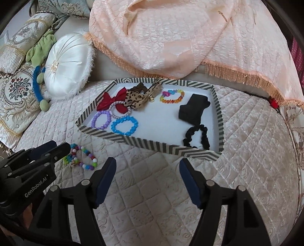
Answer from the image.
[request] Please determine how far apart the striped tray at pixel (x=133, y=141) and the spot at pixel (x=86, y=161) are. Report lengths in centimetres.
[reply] About 11.7 centimeters
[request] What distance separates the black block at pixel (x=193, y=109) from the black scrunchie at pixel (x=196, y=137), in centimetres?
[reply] About 5.8 centimeters
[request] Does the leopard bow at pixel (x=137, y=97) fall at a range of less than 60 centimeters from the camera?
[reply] Yep
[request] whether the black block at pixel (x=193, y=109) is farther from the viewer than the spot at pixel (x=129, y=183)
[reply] Yep
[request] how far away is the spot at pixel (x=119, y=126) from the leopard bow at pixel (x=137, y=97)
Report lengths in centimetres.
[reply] About 8.9 centimeters
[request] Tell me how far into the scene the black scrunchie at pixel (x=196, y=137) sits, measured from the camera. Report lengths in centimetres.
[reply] About 22.3 centimeters
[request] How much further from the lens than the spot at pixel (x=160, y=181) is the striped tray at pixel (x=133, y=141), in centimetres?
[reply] About 3.5 centimeters
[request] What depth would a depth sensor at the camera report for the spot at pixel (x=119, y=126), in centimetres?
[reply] About 27.4 centimeters
